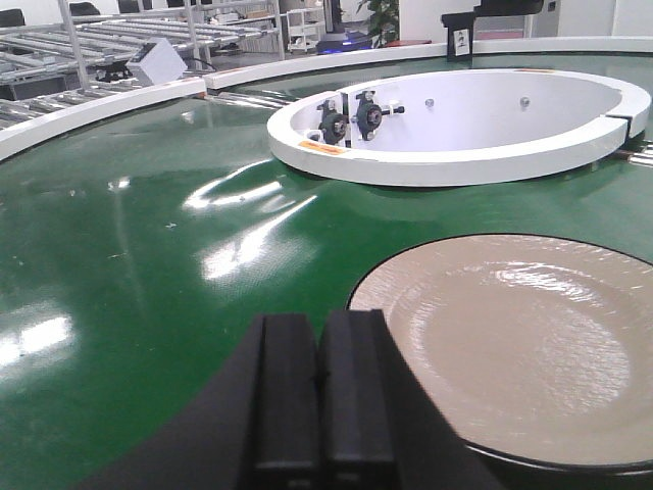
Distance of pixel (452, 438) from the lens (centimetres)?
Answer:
7.8 centimetres
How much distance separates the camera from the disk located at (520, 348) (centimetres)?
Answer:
31.9 centimetres
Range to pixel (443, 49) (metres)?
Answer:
1.581 metres
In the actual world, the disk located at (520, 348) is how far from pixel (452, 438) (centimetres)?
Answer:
26.8 centimetres
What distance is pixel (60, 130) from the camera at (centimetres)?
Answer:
108.0 centimetres
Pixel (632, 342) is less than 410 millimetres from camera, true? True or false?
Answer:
True
